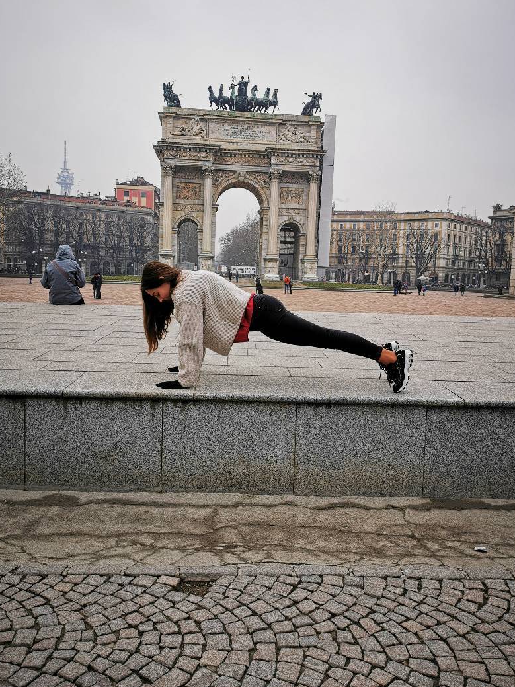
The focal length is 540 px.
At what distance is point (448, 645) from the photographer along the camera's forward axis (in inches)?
101

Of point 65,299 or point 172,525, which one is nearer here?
point 172,525

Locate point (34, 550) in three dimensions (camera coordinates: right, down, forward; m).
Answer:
(-1.41, 1.30, 3.44)

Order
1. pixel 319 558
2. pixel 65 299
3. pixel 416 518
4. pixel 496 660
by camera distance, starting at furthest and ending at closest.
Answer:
1. pixel 65 299
2. pixel 416 518
3. pixel 319 558
4. pixel 496 660

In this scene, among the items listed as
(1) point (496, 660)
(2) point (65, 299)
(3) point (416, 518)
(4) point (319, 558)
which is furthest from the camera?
(2) point (65, 299)

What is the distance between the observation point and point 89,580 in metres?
3.07

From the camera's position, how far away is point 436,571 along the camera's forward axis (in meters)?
3.24

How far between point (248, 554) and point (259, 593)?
467 mm

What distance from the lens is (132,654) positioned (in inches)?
97.7

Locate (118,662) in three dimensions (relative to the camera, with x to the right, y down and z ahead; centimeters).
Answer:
(-62, 142, 243)

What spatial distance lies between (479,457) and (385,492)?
2.71 ft

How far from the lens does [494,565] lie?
3.39 metres

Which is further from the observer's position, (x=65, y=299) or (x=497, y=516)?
(x=65, y=299)

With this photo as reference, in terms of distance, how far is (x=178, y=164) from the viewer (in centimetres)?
5171

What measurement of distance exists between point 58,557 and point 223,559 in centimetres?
102

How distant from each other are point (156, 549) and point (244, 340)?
5.84 ft

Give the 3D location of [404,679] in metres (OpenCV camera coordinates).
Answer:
(0.64, 1.45, 2.36)

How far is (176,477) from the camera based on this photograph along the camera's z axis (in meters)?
4.40

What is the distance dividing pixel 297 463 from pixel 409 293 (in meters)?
46.1

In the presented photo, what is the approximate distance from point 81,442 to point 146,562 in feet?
4.56

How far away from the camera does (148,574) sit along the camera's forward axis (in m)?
3.15

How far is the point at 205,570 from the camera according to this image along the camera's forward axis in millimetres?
3213

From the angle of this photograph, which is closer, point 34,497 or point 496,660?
point 496,660
